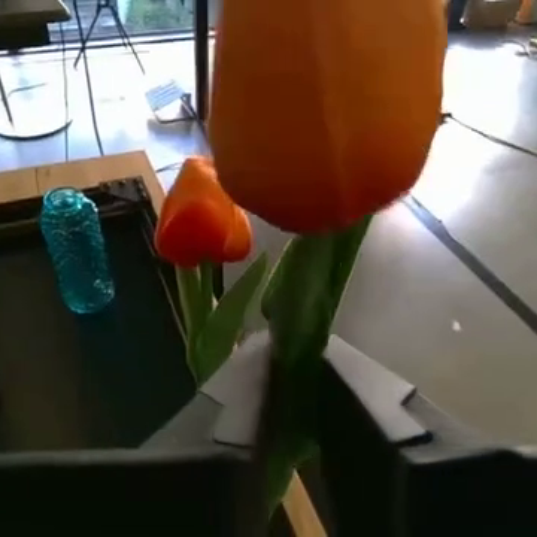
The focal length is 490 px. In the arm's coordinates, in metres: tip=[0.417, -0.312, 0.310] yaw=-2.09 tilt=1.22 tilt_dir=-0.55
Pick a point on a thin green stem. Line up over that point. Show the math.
Thin green stem: at (311, 306)
Where the gripper would land: (301, 351)
Gap right in the picture ≈ -0.002 m
Gap up in the picture ≈ -0.008 m (as if seen from straight overhead; perspective puts the point's pixel above the landing spot)
Picture right, in the arm's axes = (cos(yaw), sin(yaw)) = (cos(-2.09), sin(-2.09)) = (-0.496, -0.868)
Picture up, in the arm's axes = (-sin(yaw), cos(yaw)) = (0.868, -0.496)
Move = gap right × picture right + gap up × picture up = -0.002 × (-0.496, -0.868) + (-0.008) × (0.868, -0.496) = (-0.006, 0.006) m
Goal = tip + move = (0.417, -0.312) + (-0.006, 0.006) = (0.411, -0.306) m
Distance to move = √((-0.006)² + 0.006²) = 0.008 m
Already lined up (within 0.02 m)? 0.008 < 0.02, so yes
